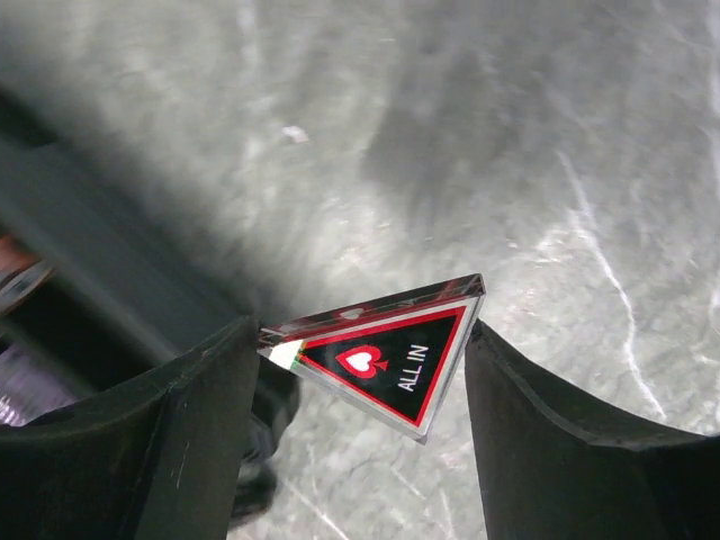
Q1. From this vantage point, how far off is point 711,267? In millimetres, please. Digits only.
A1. 172

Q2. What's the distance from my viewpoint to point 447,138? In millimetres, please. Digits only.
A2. 177

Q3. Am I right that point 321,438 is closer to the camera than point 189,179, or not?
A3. No

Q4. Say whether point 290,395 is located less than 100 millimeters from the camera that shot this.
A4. No

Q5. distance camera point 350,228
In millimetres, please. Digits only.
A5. 207

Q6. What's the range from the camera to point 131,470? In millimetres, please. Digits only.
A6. 74

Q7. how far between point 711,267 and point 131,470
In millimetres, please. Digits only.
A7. 193

